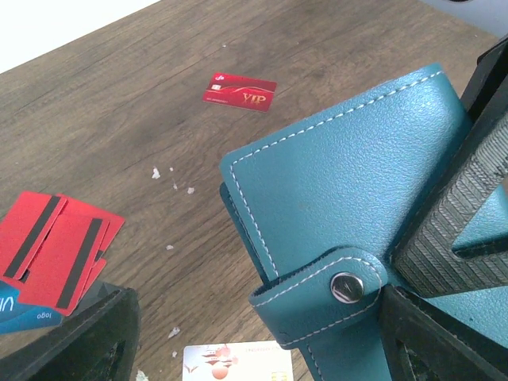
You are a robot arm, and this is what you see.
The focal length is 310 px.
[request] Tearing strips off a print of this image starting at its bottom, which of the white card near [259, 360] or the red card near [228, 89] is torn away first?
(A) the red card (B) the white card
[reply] B
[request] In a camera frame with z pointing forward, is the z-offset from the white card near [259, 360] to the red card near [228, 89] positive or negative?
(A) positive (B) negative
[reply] A
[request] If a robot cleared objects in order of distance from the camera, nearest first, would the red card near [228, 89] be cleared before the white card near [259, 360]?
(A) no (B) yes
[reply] A
